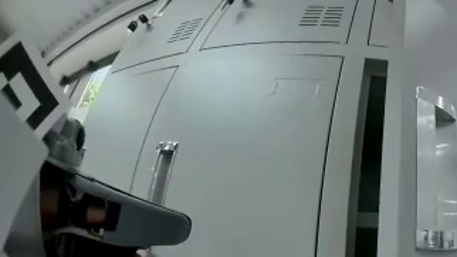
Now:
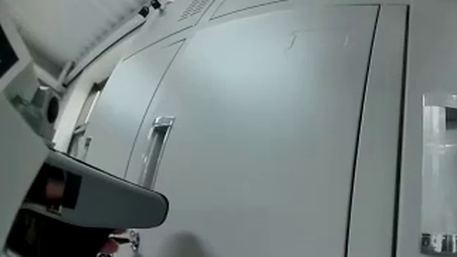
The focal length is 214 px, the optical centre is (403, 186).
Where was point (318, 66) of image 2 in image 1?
[295, 112]
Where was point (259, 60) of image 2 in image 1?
[247, 102]
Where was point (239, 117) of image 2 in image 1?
[235, 150]
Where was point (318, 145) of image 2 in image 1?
[296, 176]
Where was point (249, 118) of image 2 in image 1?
[243, 152]
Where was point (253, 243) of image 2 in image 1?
[252, 245]
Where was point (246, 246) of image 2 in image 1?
[246, 247]
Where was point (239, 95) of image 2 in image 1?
[233, 132]
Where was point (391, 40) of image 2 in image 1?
[350, 92]
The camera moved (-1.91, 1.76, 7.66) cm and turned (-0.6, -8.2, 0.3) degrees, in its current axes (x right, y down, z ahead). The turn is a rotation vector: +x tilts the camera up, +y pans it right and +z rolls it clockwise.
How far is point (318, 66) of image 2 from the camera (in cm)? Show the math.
In image 1: (295, 112)
Lens distortion: too large to triangulate
Depth by eye ≈ 16.7 cm
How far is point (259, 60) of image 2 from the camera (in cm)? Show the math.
In image 1: (247, 102)
Lens distortion: too large to triangulate
Depth by eye ≈ 16.9 cm
